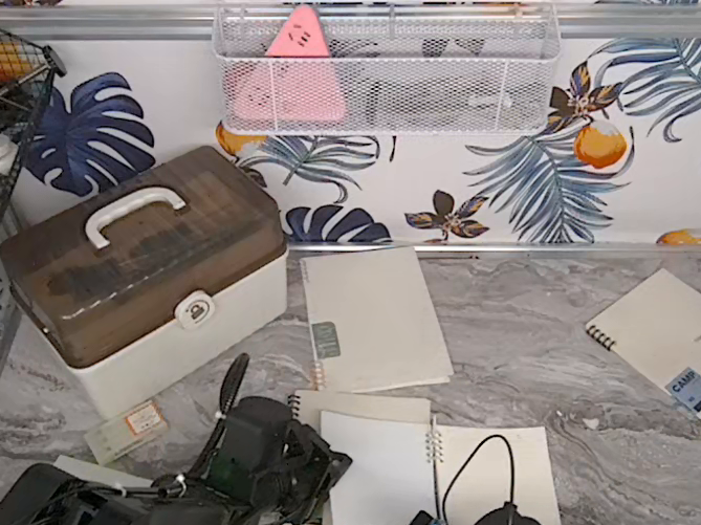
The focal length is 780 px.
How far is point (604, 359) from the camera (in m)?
1.108
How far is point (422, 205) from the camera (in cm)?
122.3
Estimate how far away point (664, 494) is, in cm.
97.8
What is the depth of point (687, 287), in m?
1.192
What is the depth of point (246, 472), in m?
0.757
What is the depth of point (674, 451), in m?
1.016
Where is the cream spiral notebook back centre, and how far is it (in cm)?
(371, 324), 114.1 cm
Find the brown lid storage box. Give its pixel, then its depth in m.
(138, 280), 0.919 m
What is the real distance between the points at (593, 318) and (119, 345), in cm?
66.6
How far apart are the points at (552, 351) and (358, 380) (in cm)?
28.5
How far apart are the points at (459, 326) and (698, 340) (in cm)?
34.2
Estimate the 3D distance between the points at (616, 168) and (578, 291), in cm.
19.0
